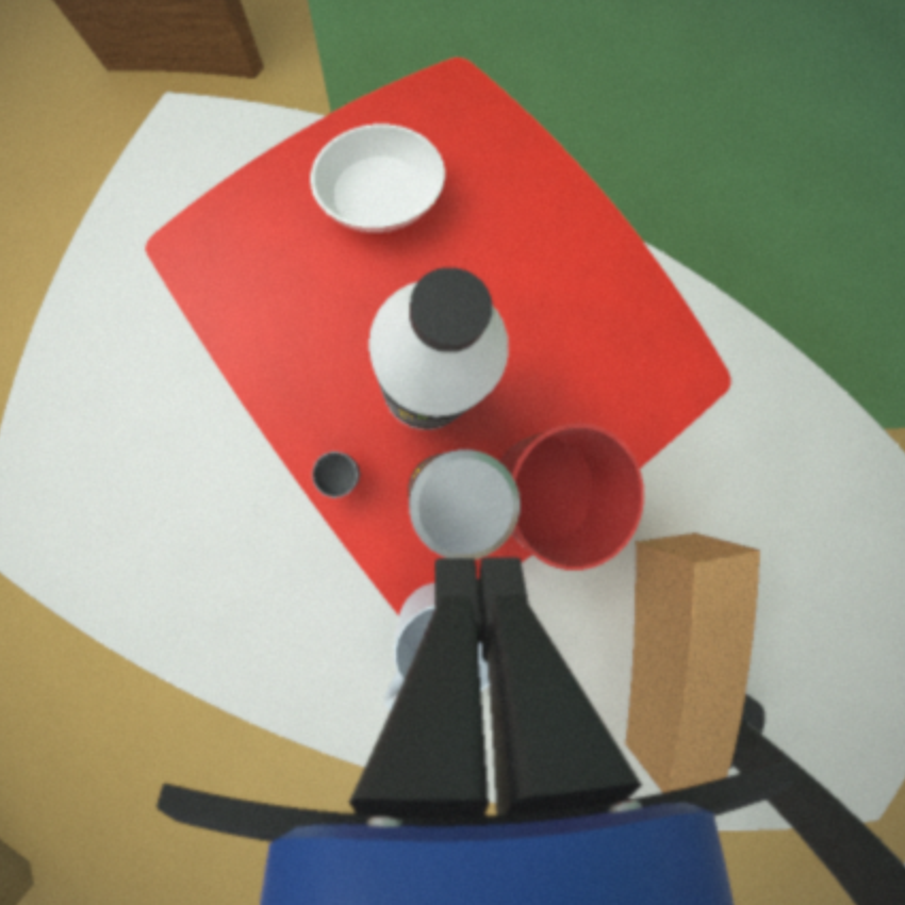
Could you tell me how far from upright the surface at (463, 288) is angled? 90 deg
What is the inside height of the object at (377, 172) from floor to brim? 2.9 centimeters
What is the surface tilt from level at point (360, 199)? 0 deg
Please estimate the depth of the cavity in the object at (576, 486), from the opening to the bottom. 7.3 centimeters
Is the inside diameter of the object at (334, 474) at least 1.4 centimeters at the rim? yes
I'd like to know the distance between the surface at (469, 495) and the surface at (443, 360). 6.6 centimeters
